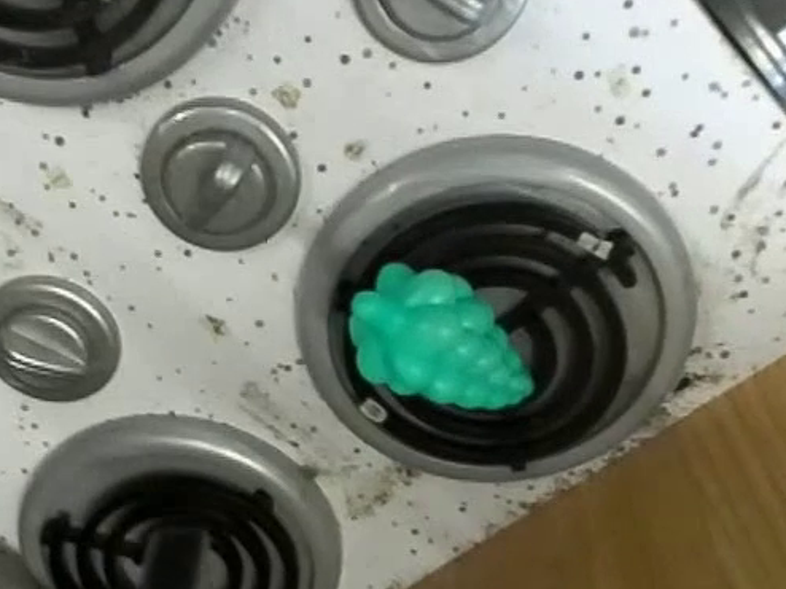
<question>30 mm of clearance, enough for the bumpy green toy located at (438, 338)?</question>
<answer>No</answer>
<question>What's the range from the camera to the bumpy green toy located at (438, 338)? [mm]</question>
<answer>Roughly 343 mm</answer>
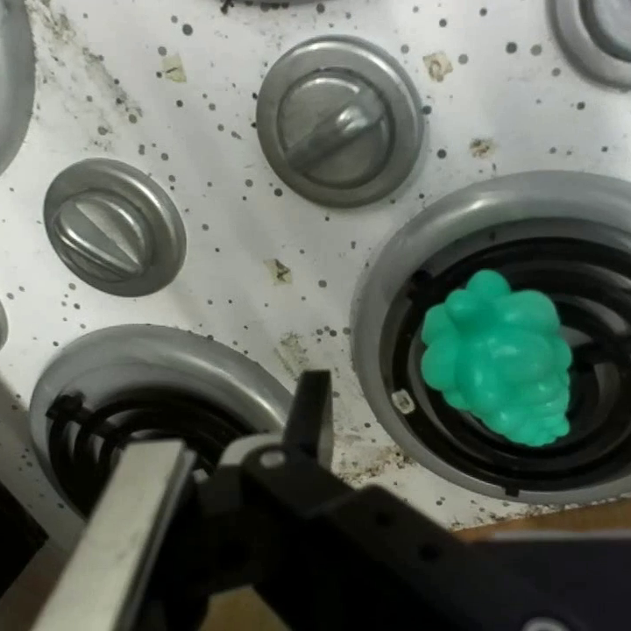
<question>20 mm of clearance, enough for the toy located at (499, 358)?</question>
<answer>No</answer>
<question>What's the range from the camera to the toy located at (499, 358)? [mm]</question>
<answer>Roughly 167 mm</answer>
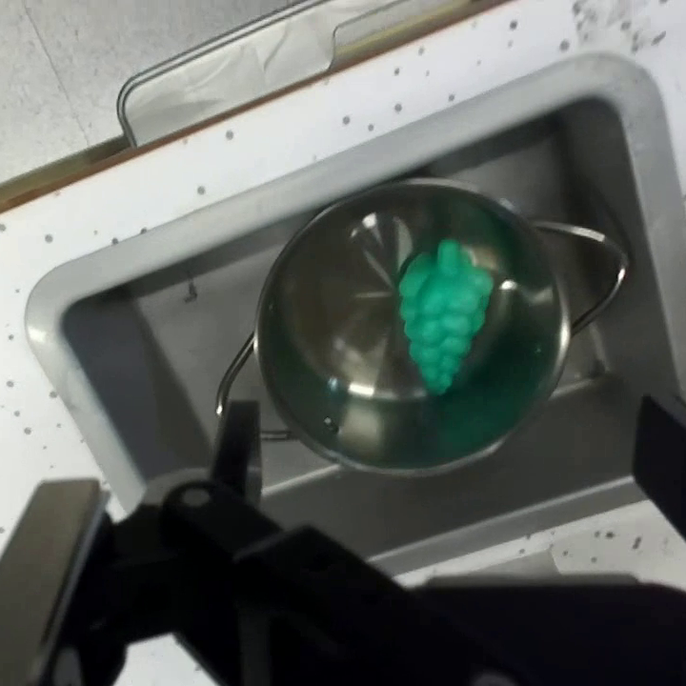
<question>20 mm of clearance, enough for the green toy located at (445, 310)?</question>
<answer>No</answer>
<question>What's the range from the camera to the silver pot located at (331, 277)? [mm]</question>
<answer>Roughly 300 mm</answer>
